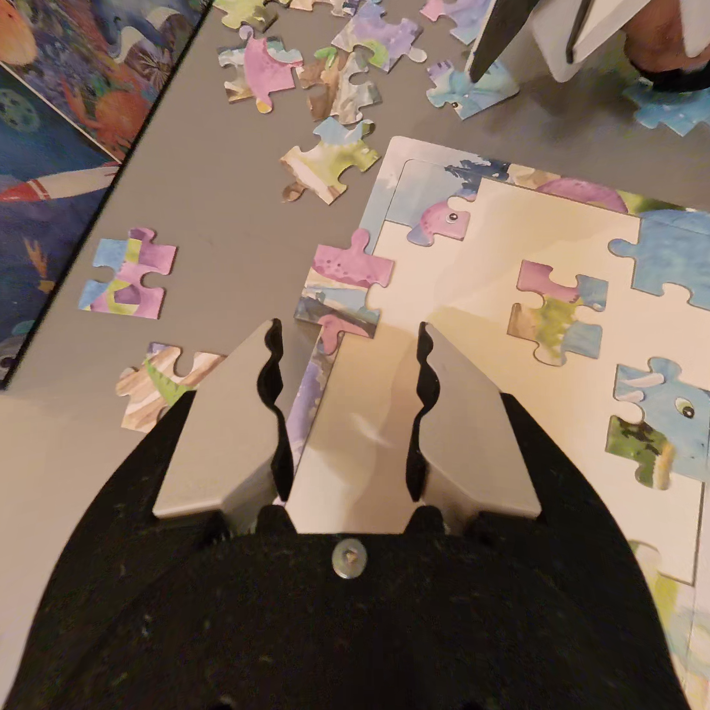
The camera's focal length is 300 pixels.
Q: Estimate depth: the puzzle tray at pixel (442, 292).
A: Approx. 6.6 inches.
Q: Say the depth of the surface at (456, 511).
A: Approx. 2.6 inches.
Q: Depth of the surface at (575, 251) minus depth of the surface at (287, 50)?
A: Approx. -1.4 inches.
